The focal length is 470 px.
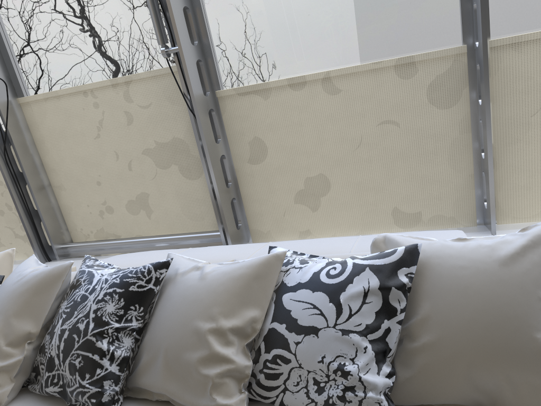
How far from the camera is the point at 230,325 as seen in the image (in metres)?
1.47

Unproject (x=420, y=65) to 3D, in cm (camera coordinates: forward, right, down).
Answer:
(253, 81, -74)

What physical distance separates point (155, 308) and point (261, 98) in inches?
61.8

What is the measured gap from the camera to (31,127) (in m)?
3.32

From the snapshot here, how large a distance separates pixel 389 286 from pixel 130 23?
2.40m

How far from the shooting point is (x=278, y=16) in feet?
8.81

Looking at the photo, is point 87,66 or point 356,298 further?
point 87,66

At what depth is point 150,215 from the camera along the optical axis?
11.0 ft

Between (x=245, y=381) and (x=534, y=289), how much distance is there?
87cm

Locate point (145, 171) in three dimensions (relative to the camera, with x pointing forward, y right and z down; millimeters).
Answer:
(3226, -860, -216)

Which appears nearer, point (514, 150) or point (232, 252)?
point (232, 252)

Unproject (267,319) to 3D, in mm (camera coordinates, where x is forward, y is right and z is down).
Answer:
(1510, -11, 374)

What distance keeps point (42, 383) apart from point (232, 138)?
1770mm

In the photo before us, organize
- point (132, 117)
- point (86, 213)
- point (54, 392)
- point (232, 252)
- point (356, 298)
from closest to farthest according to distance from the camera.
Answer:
1. point (356, 298)
2. point (54, 392)
3. point (232, 252)
4. point (132, 117)
5. point (86, 213)

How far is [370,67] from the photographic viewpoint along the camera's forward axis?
2587 millimetres

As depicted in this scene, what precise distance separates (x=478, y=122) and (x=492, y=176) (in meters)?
0.36

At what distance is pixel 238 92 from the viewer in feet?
9.29

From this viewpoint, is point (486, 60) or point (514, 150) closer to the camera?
point (486, 60)

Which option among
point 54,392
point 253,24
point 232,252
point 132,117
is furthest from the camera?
point 132,117

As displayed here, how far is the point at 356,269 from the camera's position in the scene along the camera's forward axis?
1427 millimetres

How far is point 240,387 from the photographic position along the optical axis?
1.41 m

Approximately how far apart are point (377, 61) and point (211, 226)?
5.05 ft

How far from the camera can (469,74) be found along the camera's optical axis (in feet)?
8.28
